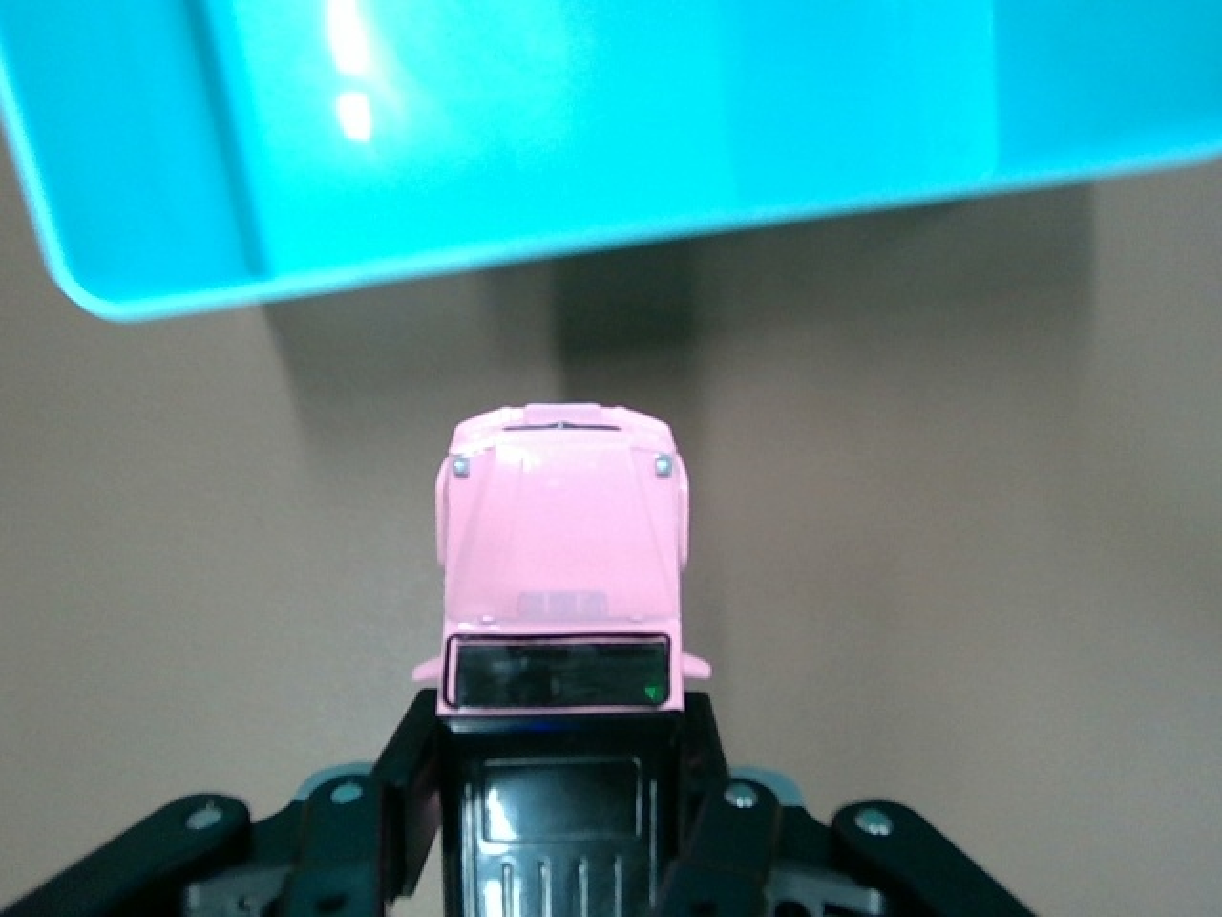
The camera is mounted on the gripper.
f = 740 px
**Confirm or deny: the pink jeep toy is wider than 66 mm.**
no

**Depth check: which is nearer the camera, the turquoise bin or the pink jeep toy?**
pink jeep toy

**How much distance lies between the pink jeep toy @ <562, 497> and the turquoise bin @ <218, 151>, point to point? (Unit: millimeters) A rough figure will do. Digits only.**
208

